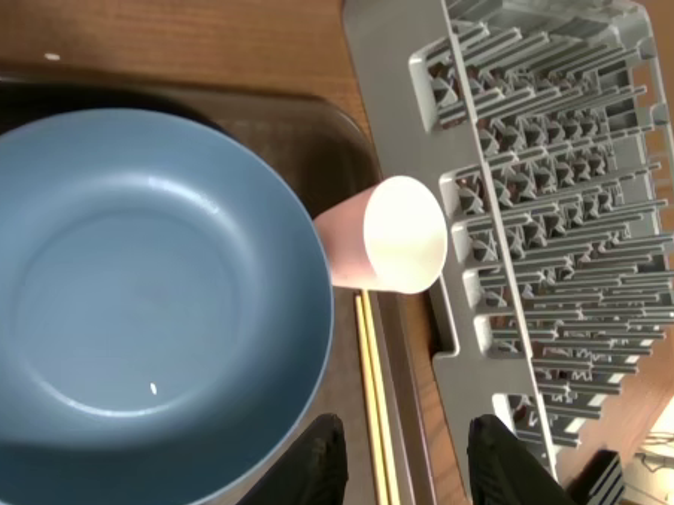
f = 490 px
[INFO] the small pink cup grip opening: 8.6 cm
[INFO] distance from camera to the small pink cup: 32.0 cm
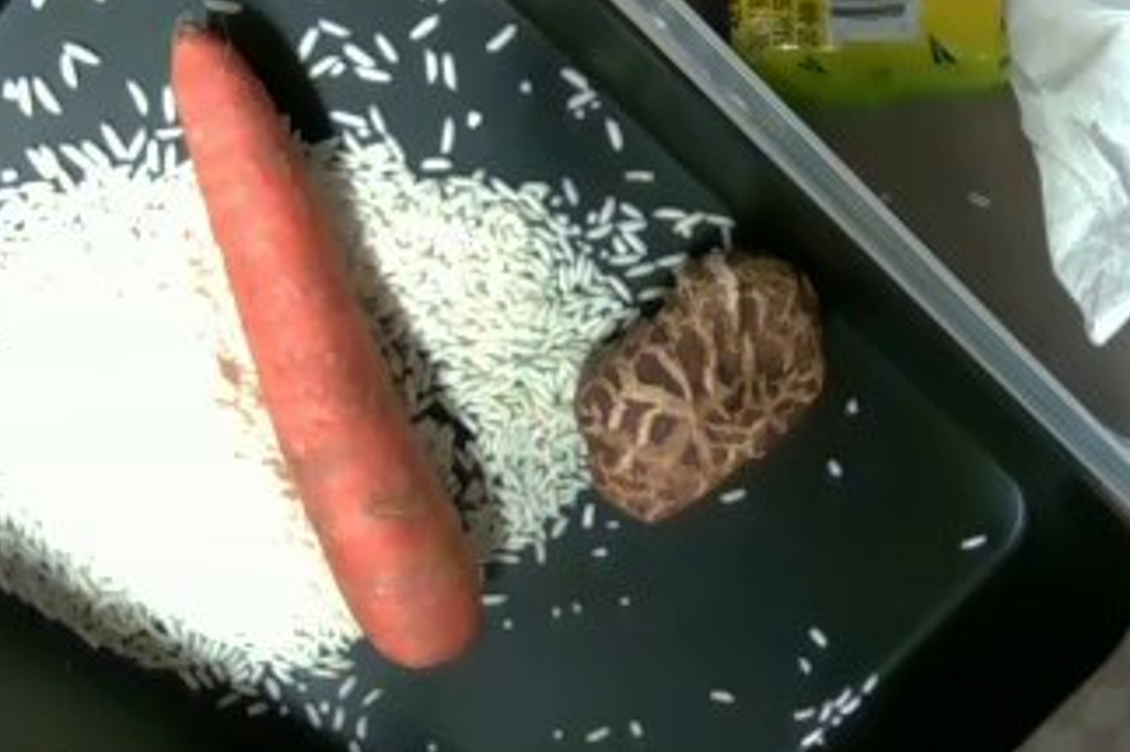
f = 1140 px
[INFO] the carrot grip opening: 2.3 cm
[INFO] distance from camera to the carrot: 22.8 cm
